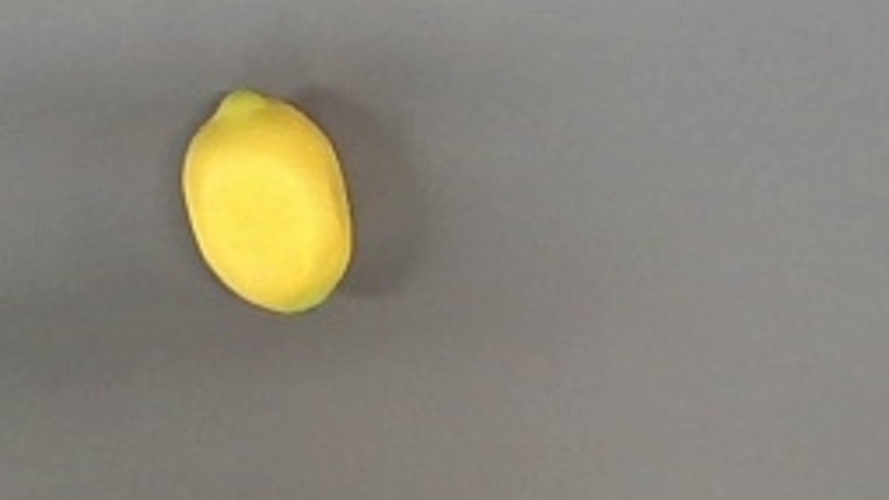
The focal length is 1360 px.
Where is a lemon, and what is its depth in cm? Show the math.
Location: (264, 180)
Edges: (245, 93), (289, 313)
Apparent size = sqrt((289 - 245)**2 + (313 - 93)**2) = 224 px
Actual size ~ 8.8 cm
Distance = focal length * actual size / apparent size = 1360 * 8.8 / 224 = 53.4 cm
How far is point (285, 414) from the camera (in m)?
0.60
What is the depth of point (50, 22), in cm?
56.1
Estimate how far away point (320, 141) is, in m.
0.54
